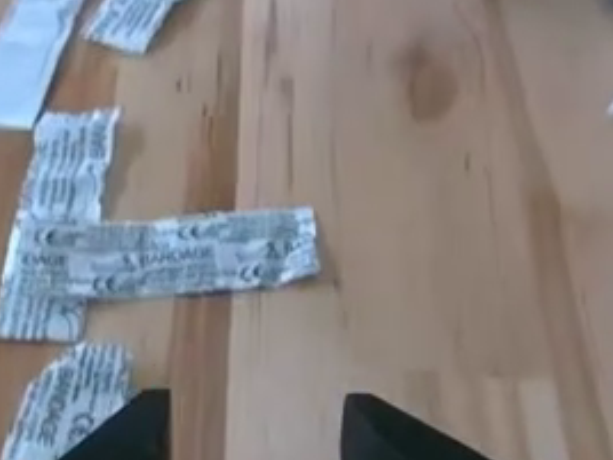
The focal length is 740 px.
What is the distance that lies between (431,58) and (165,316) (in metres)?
0.136

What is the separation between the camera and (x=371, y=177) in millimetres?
245

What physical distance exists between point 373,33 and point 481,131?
5.7cm

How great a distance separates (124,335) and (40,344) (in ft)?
0.082

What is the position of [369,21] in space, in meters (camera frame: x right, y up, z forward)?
(0.021, 0.076, 0.287)

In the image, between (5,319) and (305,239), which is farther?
(305,239)

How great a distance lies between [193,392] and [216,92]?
0.113 m

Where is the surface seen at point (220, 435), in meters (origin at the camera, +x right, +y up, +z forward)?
(-0.023, -0.055, 0.192)

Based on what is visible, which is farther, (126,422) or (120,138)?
(120,138)

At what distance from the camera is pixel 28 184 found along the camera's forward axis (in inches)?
9.29

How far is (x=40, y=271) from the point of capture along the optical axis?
216 millimetres

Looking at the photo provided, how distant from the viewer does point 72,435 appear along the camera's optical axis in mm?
185

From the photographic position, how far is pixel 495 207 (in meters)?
0.241

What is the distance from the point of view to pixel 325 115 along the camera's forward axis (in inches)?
10.22

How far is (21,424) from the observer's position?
0.608 feet

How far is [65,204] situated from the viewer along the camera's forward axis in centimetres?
23.2

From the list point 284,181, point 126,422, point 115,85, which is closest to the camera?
point 126,422

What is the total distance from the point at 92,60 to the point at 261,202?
0.297ft

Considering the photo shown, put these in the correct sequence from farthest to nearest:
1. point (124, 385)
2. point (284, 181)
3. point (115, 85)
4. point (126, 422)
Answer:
point (115, 85) > point (284, 181) > point (124, 385) > point (126, 422)

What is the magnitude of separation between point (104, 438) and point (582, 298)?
17.2 centimetres

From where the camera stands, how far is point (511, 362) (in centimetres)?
21.0

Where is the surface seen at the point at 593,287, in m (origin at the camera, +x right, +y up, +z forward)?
(0.081, -0.017, 0.226)

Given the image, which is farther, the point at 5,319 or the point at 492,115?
the point at 492,115
